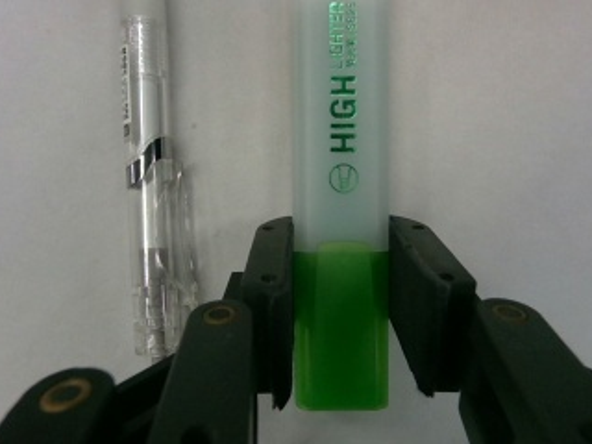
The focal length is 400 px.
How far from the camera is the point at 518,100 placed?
0.11 metres

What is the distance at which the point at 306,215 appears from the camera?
0.09m

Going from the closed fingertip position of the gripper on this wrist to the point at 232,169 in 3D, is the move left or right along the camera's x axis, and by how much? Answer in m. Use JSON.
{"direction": "left", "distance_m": 0.030}

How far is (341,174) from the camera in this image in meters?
0.08

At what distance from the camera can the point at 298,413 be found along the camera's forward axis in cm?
10.7

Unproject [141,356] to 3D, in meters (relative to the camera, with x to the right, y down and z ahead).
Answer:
(-0.041, 0.036, 0.107)

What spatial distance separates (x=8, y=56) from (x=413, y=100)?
0.11 metres

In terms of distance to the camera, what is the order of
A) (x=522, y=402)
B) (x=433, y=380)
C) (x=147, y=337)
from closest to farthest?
(x=522, y=402)
(x=433, y=380)
(x=147, y=337)

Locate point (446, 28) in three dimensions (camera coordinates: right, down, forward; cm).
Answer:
(4.2, -5.4, 11.1)

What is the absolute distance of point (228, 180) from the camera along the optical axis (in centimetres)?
11.1

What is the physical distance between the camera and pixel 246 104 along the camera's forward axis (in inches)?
4.39

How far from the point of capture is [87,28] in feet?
0.37

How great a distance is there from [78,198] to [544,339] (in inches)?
4.47

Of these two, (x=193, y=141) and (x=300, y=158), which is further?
(x=193, y=141)

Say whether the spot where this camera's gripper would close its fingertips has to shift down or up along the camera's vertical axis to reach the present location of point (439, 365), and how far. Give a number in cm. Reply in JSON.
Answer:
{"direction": "down", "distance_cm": 1.8}

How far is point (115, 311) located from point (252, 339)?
0.06m

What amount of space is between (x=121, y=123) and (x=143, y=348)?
62mm

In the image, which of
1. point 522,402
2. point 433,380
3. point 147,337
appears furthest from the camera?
point 147,337

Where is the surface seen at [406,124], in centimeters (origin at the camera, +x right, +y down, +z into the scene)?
(3.0, -2.7, 11.0)

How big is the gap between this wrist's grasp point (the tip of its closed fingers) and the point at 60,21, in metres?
0.10

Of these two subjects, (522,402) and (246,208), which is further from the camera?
(246,208)

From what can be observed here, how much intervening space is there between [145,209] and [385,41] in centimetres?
7.0

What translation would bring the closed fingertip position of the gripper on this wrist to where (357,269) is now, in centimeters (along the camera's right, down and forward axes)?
(0.0, 0.2, -2.9)

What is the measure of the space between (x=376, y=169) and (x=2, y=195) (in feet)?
0.34

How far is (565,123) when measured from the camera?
0.358 ft

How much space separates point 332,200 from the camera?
0.08 metres
